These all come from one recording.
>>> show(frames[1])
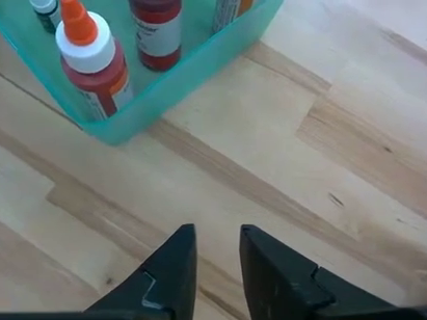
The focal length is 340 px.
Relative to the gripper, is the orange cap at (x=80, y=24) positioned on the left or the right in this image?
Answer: left
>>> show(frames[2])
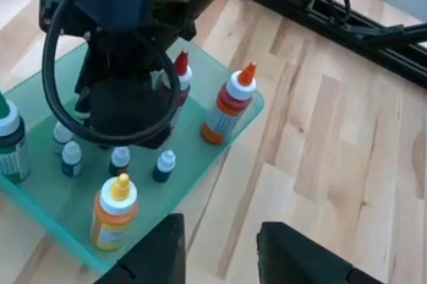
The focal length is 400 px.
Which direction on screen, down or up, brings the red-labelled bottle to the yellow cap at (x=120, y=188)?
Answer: down
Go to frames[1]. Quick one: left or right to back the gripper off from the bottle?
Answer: right
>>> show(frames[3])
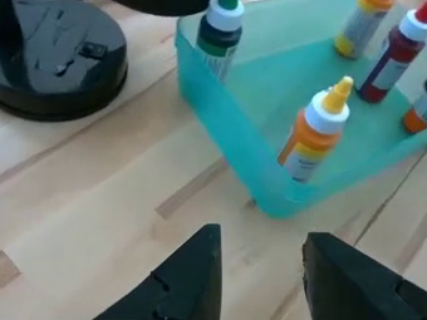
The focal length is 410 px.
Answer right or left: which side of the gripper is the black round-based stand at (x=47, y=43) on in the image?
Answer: left
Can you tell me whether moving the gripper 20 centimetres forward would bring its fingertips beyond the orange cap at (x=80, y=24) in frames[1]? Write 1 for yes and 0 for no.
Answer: 1
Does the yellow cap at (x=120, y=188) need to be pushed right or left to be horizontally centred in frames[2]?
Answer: right
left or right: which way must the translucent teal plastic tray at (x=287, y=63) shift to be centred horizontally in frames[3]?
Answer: left
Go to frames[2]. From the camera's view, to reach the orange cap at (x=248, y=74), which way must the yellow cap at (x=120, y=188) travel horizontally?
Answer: right
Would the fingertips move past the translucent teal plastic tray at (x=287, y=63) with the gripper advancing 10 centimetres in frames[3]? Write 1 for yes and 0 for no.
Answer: 0
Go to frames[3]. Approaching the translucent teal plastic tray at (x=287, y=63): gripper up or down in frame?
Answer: up
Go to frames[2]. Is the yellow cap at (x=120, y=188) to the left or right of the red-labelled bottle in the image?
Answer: left
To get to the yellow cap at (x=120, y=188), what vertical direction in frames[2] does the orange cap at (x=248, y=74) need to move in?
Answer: down
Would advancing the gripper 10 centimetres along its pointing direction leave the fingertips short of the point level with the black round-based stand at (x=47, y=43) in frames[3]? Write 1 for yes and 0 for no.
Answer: 1
